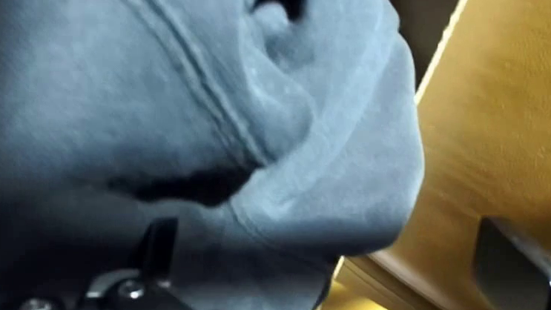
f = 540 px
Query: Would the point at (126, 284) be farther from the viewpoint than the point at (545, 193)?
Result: No
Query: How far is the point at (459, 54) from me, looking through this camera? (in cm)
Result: 34.0
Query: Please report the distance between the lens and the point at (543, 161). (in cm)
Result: 33.3
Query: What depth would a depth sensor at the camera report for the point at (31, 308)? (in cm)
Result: 10.1
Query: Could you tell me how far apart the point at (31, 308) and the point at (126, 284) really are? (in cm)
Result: 2.0
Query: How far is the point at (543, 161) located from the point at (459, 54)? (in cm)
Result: 7.9
